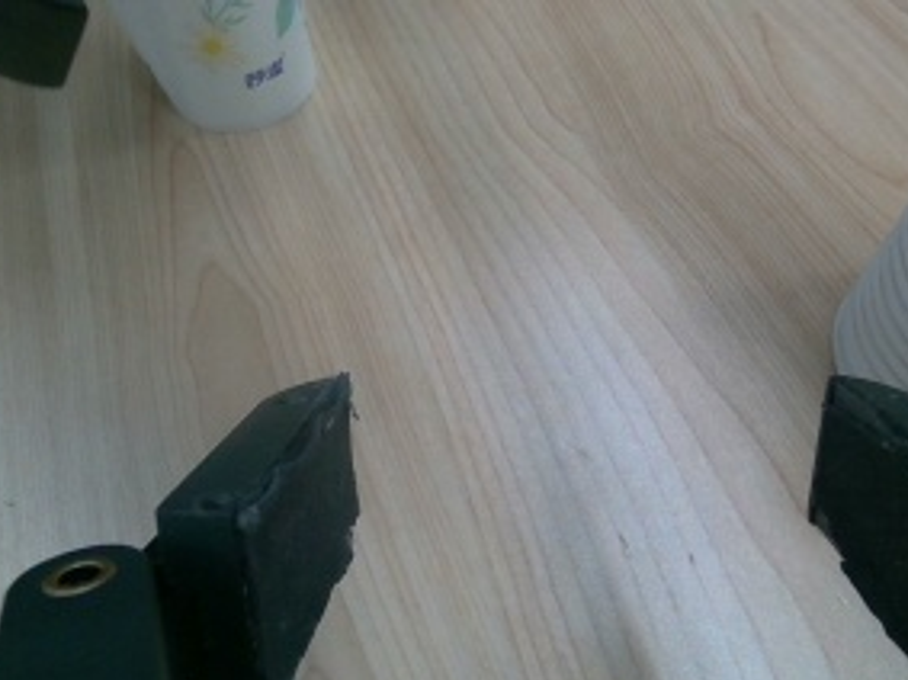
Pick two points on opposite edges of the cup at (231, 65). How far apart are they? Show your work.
Physical size ≈ 5.2 cm
Opposite edges: (149, 65), (312, 65)
Size in the image = 312 - 149 = 163 px
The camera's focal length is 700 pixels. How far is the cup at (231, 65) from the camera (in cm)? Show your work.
Depth = focal length * physical size / size in the image = 700 * 5.2 / 163 = 22.3 cm
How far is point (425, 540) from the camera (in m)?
0.176
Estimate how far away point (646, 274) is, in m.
0.215
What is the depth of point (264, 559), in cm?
6.8
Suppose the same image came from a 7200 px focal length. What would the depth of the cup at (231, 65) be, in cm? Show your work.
Depth = focal length * physical size / size in the image = 7200 * 5.2 / 163 = 229.7 cm
